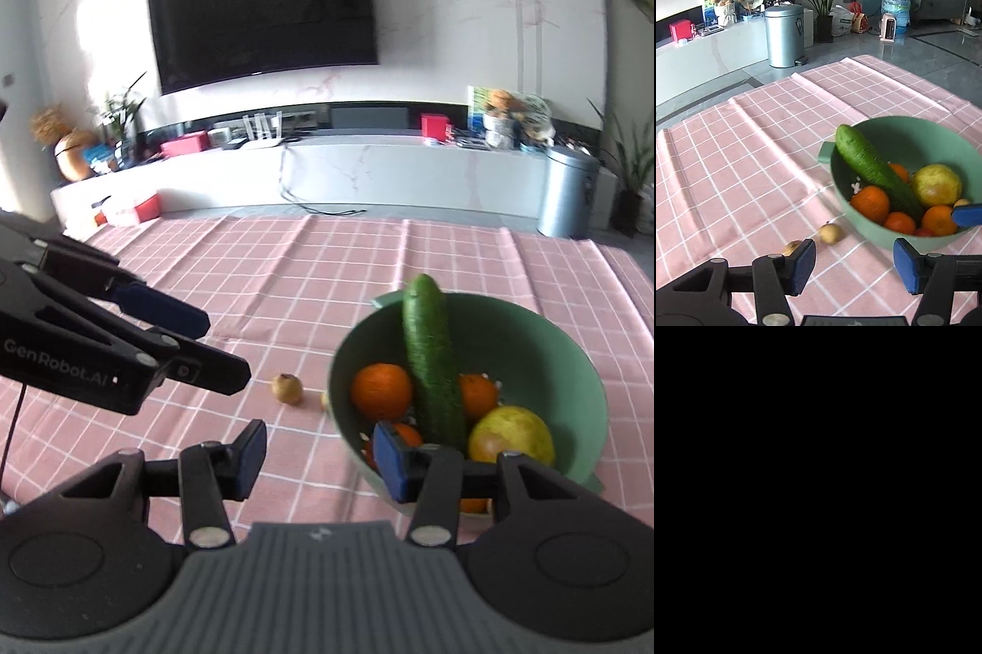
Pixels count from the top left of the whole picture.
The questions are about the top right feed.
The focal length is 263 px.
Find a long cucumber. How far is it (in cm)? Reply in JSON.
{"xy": [874, 169], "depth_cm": 28.8}
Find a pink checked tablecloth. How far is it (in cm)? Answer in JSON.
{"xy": [712, 176], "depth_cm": 36.4}
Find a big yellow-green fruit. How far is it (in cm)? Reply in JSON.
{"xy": [937, 185], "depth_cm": 30.6}
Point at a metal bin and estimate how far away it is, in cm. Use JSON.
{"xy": [784, 35], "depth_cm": 137.0}
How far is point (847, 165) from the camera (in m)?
0.31
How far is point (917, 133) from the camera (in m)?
0.36
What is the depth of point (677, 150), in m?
0.40
